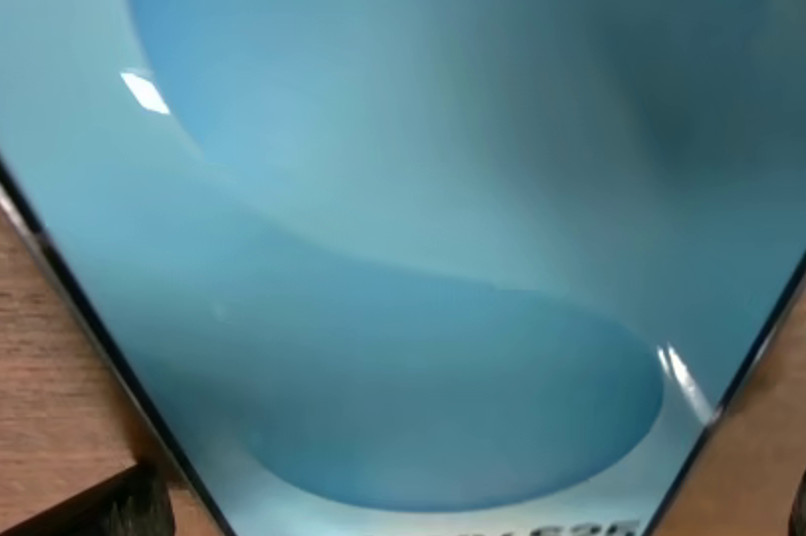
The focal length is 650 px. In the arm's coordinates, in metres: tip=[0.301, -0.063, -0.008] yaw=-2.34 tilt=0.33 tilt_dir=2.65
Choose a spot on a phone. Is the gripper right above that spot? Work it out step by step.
Phone: pixel (431, 159)
Going straight down, the gripper lands at: (483, 474)
Gap right in the picture ≈ -0.004 m
Gap up in the picture ≈ 0.057 m
Picture right, in the arm's axes = (cos(yaw), sin(yaw)) = (cos(-2.34), sin(-2.34)) = (-0.696, -0.718)
Picture up, in the arm's axes = (-sin(yaw), cos(yaw)) = (0.718, -0.696)
Move = gap right * picture right + gap up * picture up = -0.004 * (-0.696, -0.718) + 0.057 * (0.718, -0.696) = (0.044, -0.037) m
Goal = tip + move = (0.301, -0.063) + (0.044, -0.037) = (0.345, -0.100) m
Length of the move = sqrt(0.044^2 + (-0.037)^2) = 0.057 m
Lined up (within 0.02 m)? 0.057 >= 0.02, so no
